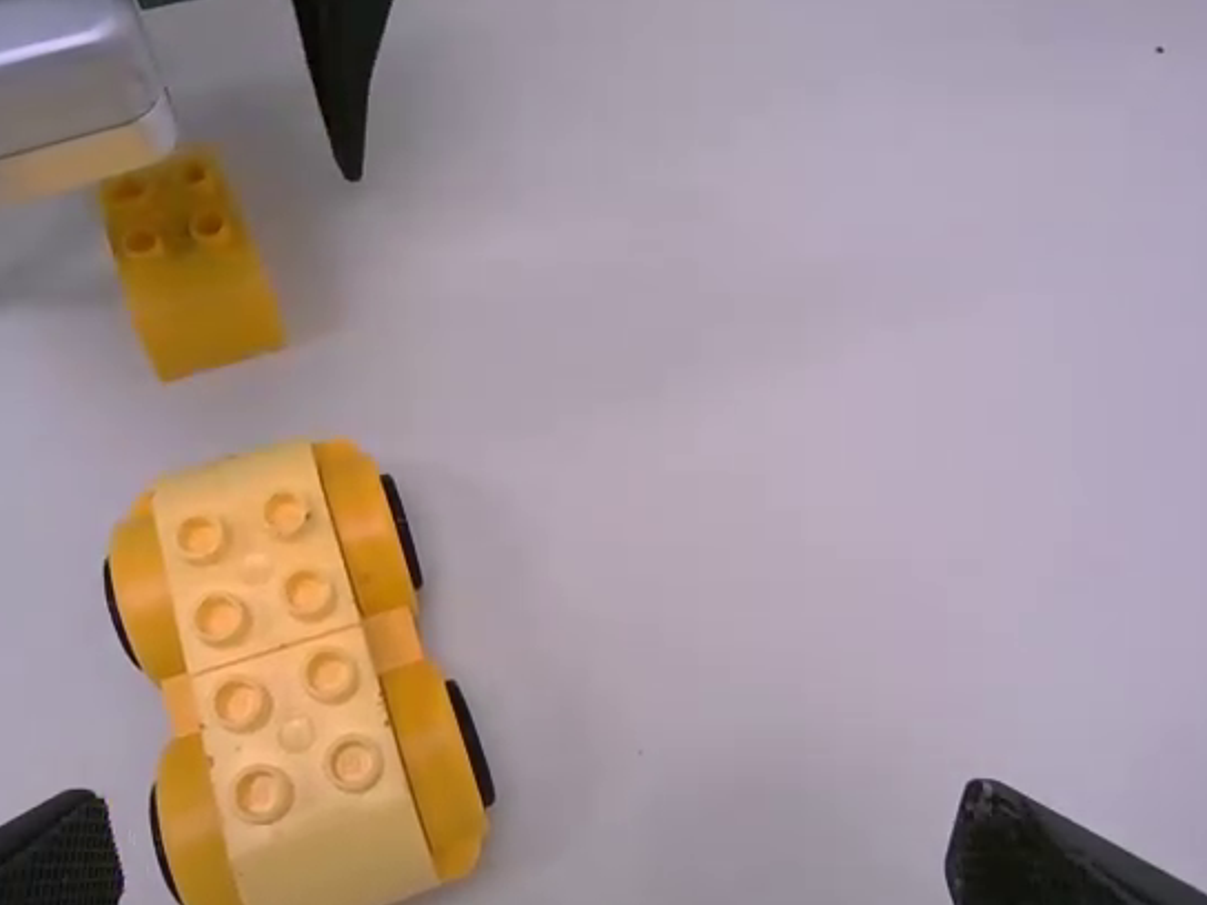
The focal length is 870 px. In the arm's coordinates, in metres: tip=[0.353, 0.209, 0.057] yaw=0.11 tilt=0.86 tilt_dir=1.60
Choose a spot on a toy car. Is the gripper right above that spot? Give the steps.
Toy car: pixel (336, 812)
Going straight down, the gripper lands at: (495, 859)
Gap right in the picture ≈ -0.028 m
Gap up in the picture ≈ 0.007 m
Picture right, in the arm's axes = (cos(yaw), sin(yaw)) = (cos(0.11), sin(0.11)) = (0.994, 0.110)
Picture up, in the arm's axes = (-sin(yaw), cos(yaw)) = (-0.110, 0.994)
Move = gap right * picture right + gap up * picture up = -0.028 * (0.994, 0.110) + 0.007 * (-0.110, 0.994) = (-0.029, 0.004) m
Goal = tip + move = (0.353, 0.209) + (-0.029, 0.004) = (0.324, 0.213) m
Length of the move = sqrt((-0.029)^2 + 0.004^2) = 0.029 m
Lined up (within 0.02 m)? 0.029 >= 0.02, so no
